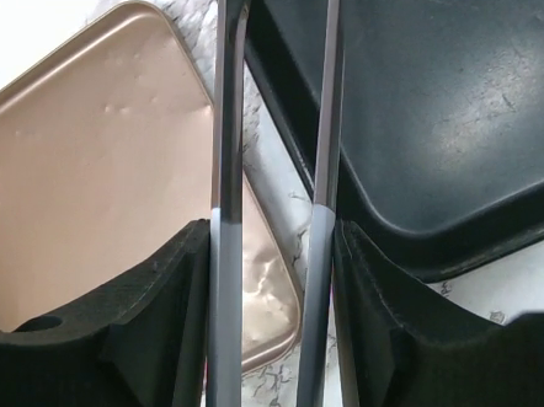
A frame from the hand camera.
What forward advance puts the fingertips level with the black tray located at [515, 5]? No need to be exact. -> around 9 centimeters
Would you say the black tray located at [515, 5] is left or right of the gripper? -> right
